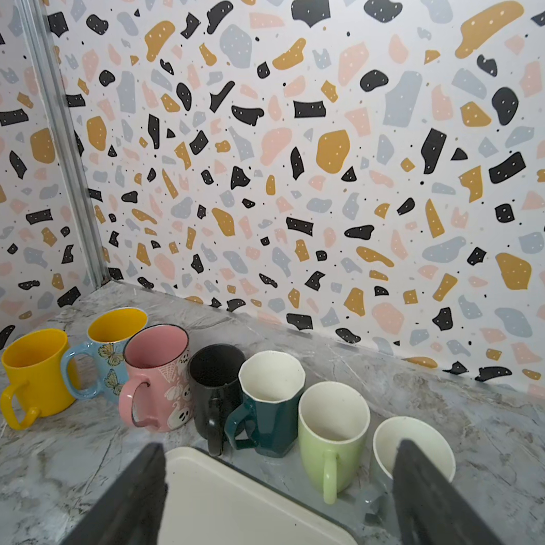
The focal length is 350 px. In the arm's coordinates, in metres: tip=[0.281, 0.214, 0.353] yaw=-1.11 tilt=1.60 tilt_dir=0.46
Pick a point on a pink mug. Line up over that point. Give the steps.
Pink mug: at (156, 372)
Spot straight below the gripper: below the picture
Gap right in the picture ≈ -0.157 m
Gap up in the picture ≈ 0.282 m
Picture right, in the arm's axes = (cos(yaw), sin(yaw)) = (cos(-1.11), sin(-1.11)) = (0.445, -0.896)
Picture up, in the arm's axes = (-sin(yaw), cos(yaw)) = (0.896, 0.445)
Move = gap right × picture right + gap up × picture up = -0.157 × (0.445, -0.896) + 0.282 × (0.896, 0.445) = (0.183, 0.266) m
Target = tip + move = (0.281, 0.214) + (0.183, 0.266) = (0.464, 0.480) m
Distance to move = √(0.183² + 0.266²) = 0.323 m
Lined up before the move (within 0.02 m)? 0.323 ≥ 0.02, so no
